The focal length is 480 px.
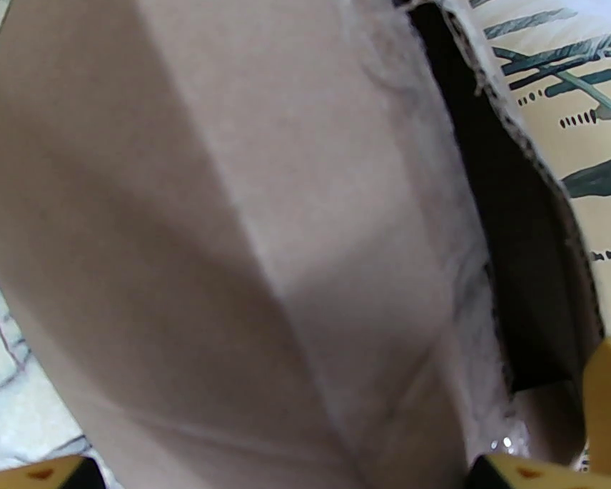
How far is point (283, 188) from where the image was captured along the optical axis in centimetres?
6.5

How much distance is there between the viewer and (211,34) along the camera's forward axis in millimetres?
61

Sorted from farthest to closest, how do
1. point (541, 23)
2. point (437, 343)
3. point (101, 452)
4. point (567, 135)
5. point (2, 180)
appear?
point (567, 135), point (541, 23), point (101, 452), point (2, 180), point (437, 343)

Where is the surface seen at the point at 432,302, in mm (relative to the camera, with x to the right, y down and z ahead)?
(23, 10, 83)

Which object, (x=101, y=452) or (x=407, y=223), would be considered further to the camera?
(x=101, y=452)

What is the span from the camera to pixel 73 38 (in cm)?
6.7

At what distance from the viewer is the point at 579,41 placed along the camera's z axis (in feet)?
1.608

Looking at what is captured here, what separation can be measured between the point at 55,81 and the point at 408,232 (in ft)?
0.228

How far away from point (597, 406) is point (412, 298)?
65 mm

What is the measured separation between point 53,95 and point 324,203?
0.055 meters

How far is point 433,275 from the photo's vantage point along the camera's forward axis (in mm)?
84

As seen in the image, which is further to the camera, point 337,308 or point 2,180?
point 2,180

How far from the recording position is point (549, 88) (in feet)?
1.783

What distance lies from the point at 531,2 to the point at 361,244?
24.20 inches

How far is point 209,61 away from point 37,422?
0.589ft

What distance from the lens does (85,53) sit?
67mm

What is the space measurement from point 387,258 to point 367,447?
31mm

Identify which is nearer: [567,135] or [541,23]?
[541,23]

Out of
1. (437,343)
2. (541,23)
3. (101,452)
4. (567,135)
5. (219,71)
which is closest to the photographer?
(219,71)

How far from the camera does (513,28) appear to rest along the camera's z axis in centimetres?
54.2

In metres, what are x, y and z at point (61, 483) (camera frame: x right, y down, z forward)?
(-0.045, 0.045, 0.072)

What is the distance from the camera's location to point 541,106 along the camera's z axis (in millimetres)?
559

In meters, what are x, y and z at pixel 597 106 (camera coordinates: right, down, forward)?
(0.381, -0.179, 0.507)
